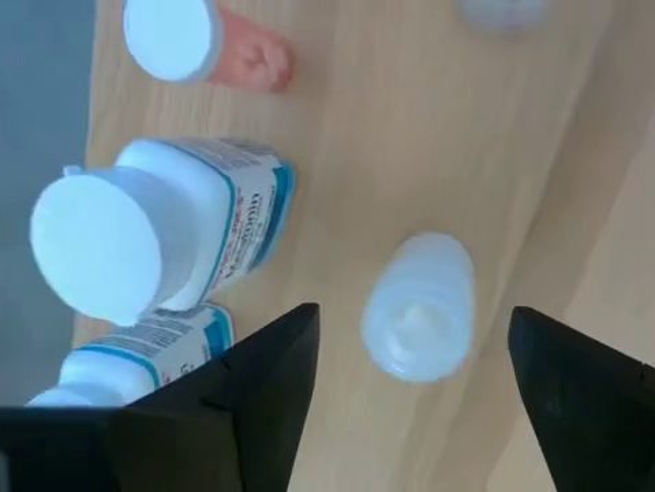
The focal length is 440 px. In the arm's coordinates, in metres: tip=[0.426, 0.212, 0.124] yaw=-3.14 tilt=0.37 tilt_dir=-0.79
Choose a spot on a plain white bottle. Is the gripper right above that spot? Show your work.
Plain white bottle: pixel (416, 308)
Where the gripper would land: (432, 305)
Gap right in the picture ≈ -0.005 m
Gap up in the picture ≈ -0.001 m
Picture right, in the arm's axes = (cos(yaw), sin(yaw)) = (cos(-3.14), sin(-3.14)) = (-1.000, -0.002)
Picture up, in the arm's axes = (-sin(yaw), cos(yaw)) = (0.002, -1.000)
Move = gap right × picture right + gap up × picture up = -0.005 × (-1.000, -0.002) + (-0.001) × (0.002, -1.000) = (0.005, 0.001) m
New position = tip + move = (0.426, 0.212) + (0.005, 0.001) = (0.431, 0.213) m
Distance to move = √(0.005² + 0.001²) = 0.005 m
Lined up (within 0.02 m)? 0.005 < 0.02, so yes
